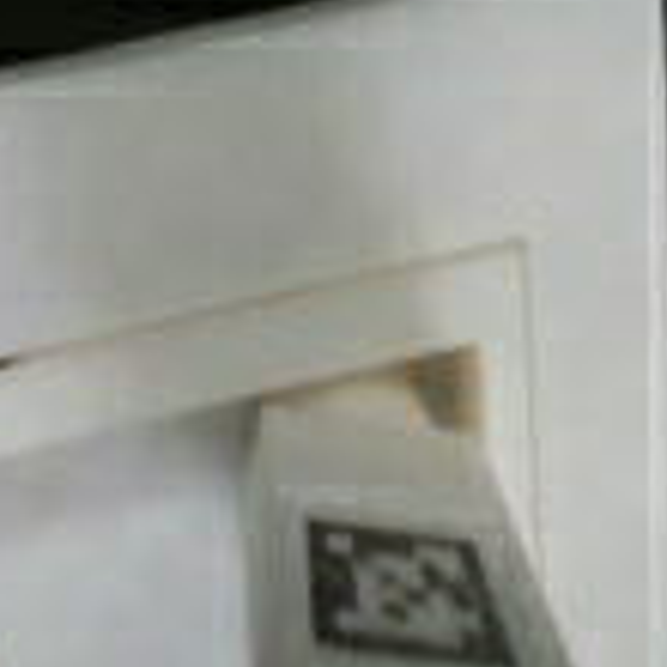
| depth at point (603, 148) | 129 millimeters |
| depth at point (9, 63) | 149 millimeters |
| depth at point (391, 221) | 128 millimeters |
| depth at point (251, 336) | 129 millimeters |
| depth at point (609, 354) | 133 millimeters |
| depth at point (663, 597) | 139 millimeters |
